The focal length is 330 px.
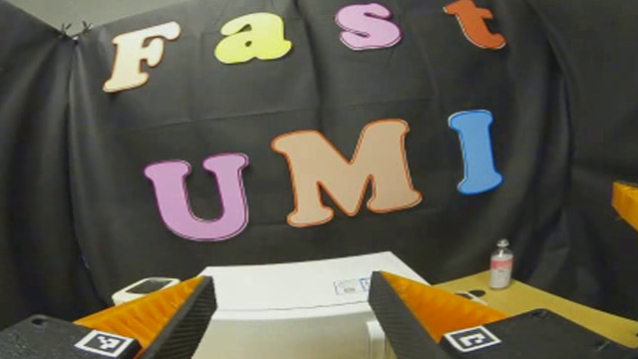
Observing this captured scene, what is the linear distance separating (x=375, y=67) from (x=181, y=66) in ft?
1.776

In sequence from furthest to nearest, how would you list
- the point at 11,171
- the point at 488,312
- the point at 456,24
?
the point at 456,24
the point at 11,171
the point at 488,312

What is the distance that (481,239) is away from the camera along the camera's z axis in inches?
29.02

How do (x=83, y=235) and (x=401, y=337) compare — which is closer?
(x=401, y=337)

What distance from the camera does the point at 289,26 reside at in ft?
2.600

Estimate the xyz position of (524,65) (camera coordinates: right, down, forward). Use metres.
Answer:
(0.641, -0.373, 0.764)

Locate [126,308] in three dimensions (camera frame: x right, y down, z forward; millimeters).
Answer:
(-67, 54, 90)

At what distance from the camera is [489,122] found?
76.7cm

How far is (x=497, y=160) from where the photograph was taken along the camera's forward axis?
75.7 cm

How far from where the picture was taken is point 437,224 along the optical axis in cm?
76.7

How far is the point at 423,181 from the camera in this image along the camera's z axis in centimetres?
78.1

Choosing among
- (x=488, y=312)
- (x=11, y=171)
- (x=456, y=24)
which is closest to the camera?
(x=488, y=312)

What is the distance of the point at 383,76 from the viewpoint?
81.3 cm

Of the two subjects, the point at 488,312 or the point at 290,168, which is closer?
the point at 488,312

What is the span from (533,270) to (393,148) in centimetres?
55.9

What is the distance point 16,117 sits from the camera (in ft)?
1.938

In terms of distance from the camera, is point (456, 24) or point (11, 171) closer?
point (11, 171)

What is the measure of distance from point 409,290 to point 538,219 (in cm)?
81.6

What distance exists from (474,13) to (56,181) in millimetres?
1463

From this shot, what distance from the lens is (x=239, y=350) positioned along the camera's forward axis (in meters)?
0.386

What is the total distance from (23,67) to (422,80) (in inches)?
47.89

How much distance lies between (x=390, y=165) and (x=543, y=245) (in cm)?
51.2

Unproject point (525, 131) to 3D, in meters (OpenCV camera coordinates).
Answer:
(0.579, -0.138, 0.741)
